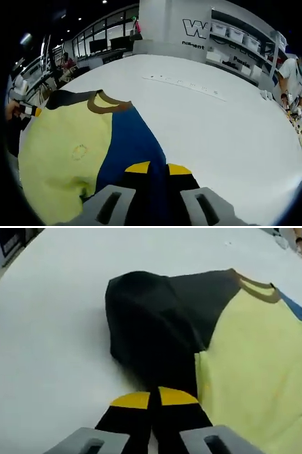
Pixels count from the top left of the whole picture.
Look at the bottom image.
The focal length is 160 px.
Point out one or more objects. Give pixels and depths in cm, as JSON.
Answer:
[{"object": "garment", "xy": [260, 362], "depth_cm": 16.2}]

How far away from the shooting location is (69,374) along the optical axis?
0.418 feet

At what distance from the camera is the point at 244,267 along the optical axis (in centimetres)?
29.3

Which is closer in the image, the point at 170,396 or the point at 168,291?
the point at 170,396

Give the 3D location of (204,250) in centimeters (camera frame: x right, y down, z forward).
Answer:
(11.4, -18.5, 29.0)

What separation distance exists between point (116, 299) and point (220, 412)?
13.2cm

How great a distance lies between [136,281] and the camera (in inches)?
5.07

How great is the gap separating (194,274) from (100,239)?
183 mm

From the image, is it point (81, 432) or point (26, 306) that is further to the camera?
point (26, 306)

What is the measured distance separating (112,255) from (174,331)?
181 mm

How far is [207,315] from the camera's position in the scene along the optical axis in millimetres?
180

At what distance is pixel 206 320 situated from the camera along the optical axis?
0.577 ft

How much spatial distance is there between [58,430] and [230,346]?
0.604ft

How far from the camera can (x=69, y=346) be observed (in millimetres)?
140

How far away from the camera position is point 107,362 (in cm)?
14.0

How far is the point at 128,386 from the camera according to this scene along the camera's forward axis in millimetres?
134

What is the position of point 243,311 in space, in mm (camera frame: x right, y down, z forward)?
(131, -37, 202)

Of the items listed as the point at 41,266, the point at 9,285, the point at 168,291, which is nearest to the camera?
the point at 168,291
